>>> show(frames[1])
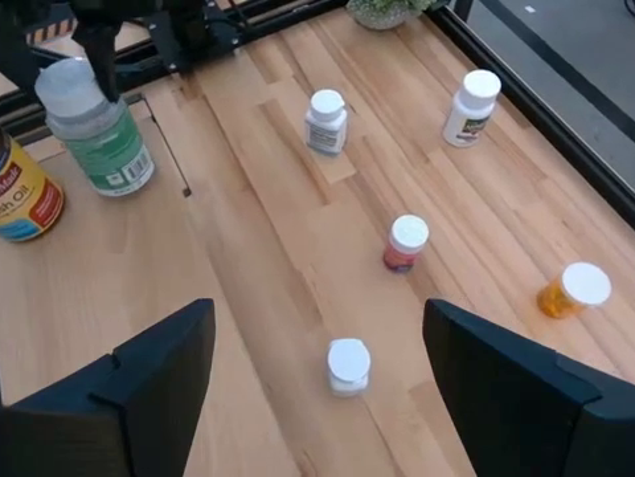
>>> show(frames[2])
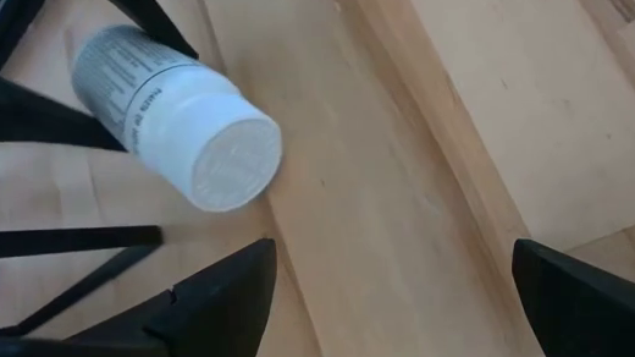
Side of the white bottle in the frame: left.
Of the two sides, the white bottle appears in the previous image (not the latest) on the right.
